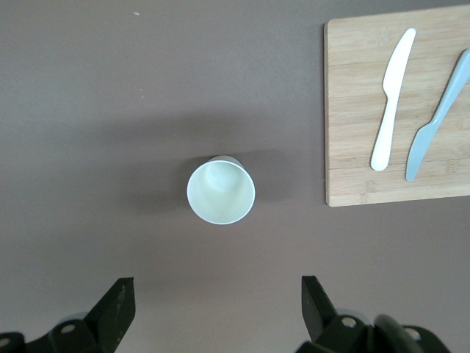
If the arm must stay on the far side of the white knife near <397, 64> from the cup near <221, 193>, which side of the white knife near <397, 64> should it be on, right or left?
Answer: right
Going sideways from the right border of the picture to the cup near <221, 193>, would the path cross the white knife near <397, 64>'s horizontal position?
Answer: yes
